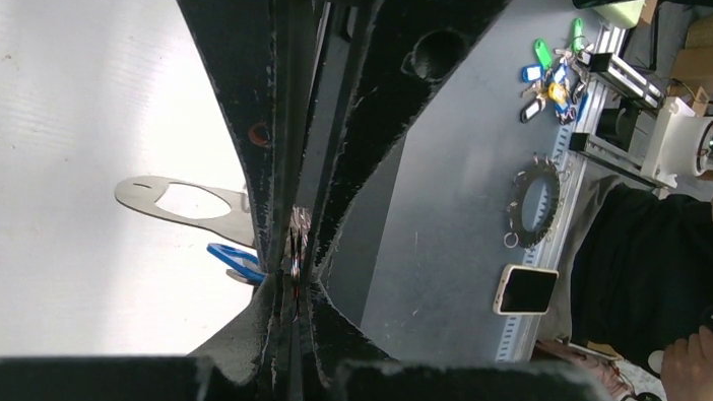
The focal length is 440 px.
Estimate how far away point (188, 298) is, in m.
0.39
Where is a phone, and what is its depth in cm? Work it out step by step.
Location: (525, 288)
Edge pixels: (521, 315), (530, 266)
Span in pixels = sqrt((530 - 521)^2 + (315 - 266)^2) = 50 px
Real span: about 8.3 cm
Depth = focal length * real span / span in pixels = 440 * 8.3 / 50 = 73.0 cm
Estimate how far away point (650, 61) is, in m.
2.72
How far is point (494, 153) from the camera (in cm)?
60.0
